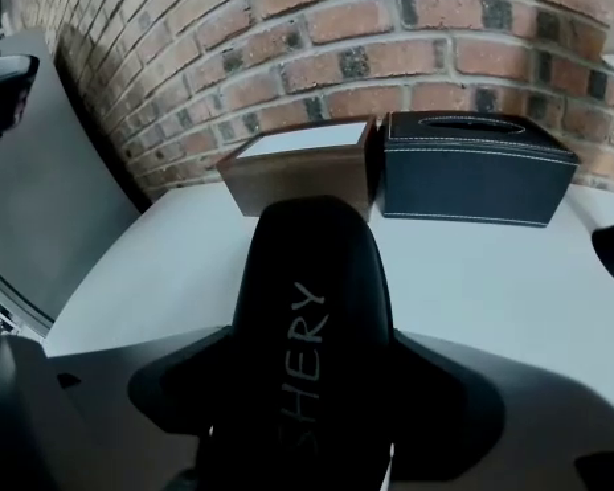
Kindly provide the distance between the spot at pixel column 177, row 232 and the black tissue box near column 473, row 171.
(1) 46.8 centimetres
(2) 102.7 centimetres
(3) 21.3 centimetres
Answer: 1
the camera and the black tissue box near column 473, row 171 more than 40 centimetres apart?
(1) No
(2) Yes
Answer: 1
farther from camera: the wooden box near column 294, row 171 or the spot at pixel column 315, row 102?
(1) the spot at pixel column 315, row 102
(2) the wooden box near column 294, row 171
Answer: 1
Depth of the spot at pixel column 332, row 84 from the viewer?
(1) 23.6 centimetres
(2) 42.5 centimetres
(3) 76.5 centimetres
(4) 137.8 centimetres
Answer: 1
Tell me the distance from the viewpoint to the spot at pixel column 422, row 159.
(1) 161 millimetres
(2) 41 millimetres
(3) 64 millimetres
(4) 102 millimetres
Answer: 1
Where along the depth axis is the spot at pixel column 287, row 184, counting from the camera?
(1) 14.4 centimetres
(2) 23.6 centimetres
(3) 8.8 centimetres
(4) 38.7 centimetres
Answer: 2
